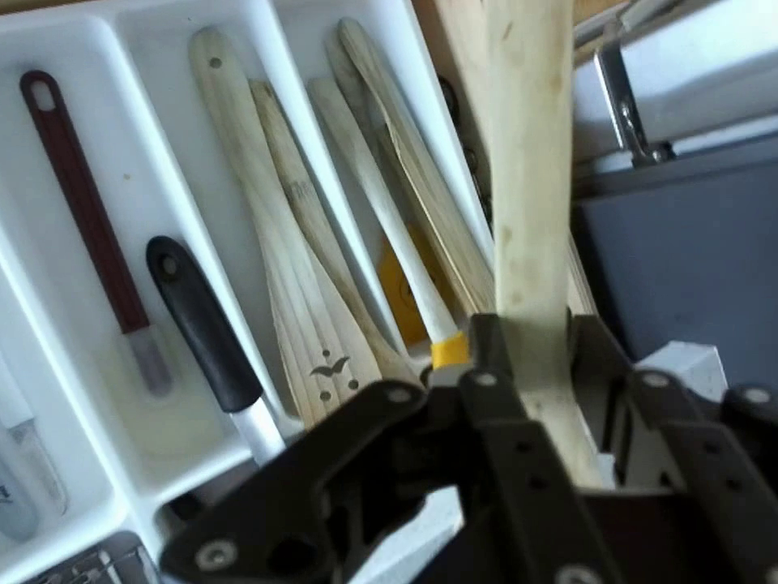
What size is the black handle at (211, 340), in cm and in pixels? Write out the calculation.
True size ≈ 12.1 cm
Opposite edges: (156, 237), (247, 406)
Apparent size = √((247 - 156)² + (406 - 237)²) = 192 px
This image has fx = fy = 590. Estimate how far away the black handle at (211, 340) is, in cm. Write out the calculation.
Depth = focal length × true size / apparent size = 590 × 12.1 / 192 = 37.2 cm
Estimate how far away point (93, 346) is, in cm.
36.1
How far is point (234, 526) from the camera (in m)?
0.09
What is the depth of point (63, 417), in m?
0.36
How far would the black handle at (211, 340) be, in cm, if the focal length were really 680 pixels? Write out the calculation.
Depth = focal length × true size / apparent size = 680 × 12.1 / 192 = 42.9 cm
